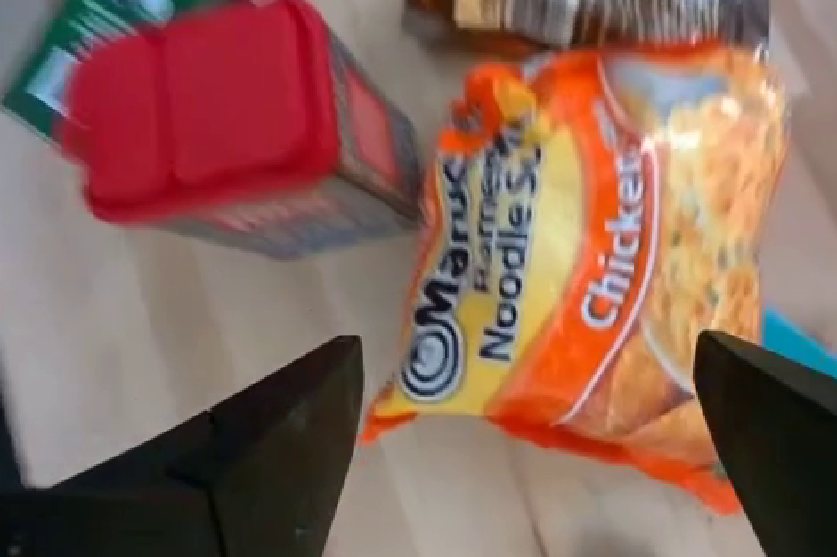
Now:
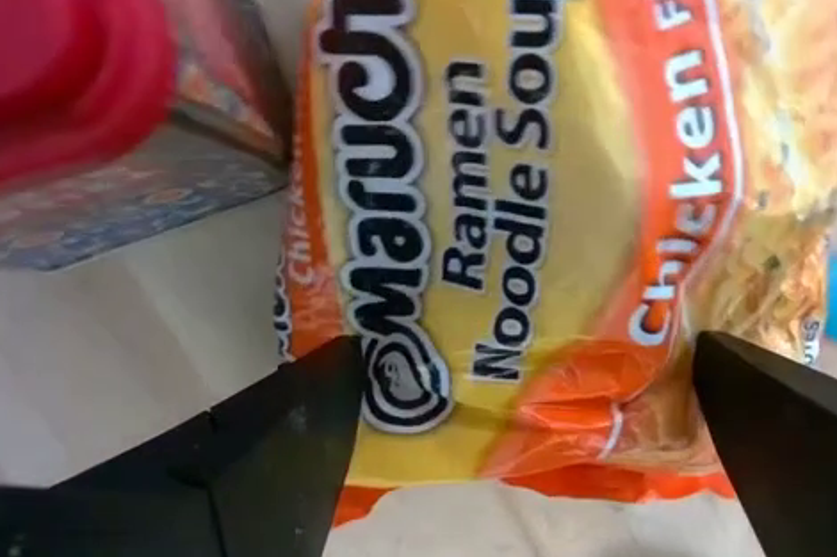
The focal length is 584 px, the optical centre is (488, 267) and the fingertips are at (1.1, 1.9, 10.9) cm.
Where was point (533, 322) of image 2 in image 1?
[519, 311]
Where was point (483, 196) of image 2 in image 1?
[488, 234]
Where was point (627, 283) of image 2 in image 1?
[578, 280]
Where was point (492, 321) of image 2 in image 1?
[495, 312]
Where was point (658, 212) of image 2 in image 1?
[600, 237]
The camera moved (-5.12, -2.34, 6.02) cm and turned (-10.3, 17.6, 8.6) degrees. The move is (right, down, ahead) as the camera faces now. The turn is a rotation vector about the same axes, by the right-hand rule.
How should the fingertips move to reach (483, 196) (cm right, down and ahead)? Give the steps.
Match in image 1: (488, 234)
Lens distortion: small
Corrected for the turn = (488, 234) rotated by (10.3, -17.6, -8.6) degrees = (286, 136)
Parallax in x = 286 - 483 = -197 px
Pixels from centre = 286 - 488 = -202 px
Depth = (focal length × move right - pixels from centre × move ahead) / parallax = (584 × (-5.12) - (-202) × 6.02) / (-197) = (-2990.08 - (-1216.04)) / (-197) = -1774.04 / (-197) = 9.0 cm
Right of the camera = (x - centre x) × depth / focal length = (483 - 488) × 9.0 / 584 = -0.1 cm
Down from the camera = (y - centre y) × depth / focal length = (196 - 267) × 9.0 / 584 = -1.1 cm
Offset = (right, down, depth) - fingertips = (-0.1, -1.1, 9.0) - (1.1, 1.9, 10.9) = (-1.2, -3.0, -1.9) cm
Between the fingers? no
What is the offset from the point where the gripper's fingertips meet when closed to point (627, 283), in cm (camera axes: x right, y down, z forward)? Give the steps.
Match in image 1: (578, 280)
Lens distortion: small
Corrected for the turn = (578, 280) rotated by (10.3, -17.6, -8.6) degrees = (390, 174)
Parallax in x = 390 - 627 = -237 px
Pixels from centre = 390 - 488 = -98 px
Depth = (focal length × move right - pixels from centre × move ahead) / parallax = (584 × (-5.12) - (-98) × 6.02) / (-237) = (-2990.08 - (-589.96)) / (-237) = -2400.12 / (-237) = 10.1 cm
Right of the camera = (x - centre x) × depth / focal length = (627 - 488) × 10.1 / 584 = 2.4 cm
Down from the camera = (y - centre y) × depth / focal length = (283 - 267) × 10.1 / 584 = 0.3 cm
Offset = (right, down, depth) - fingertips = (2.4, 0.3, 10.1) - (1.1, 1.9, 10.9) = (1.3, -1.6, -0.8) cm
Between the fingers? maybe
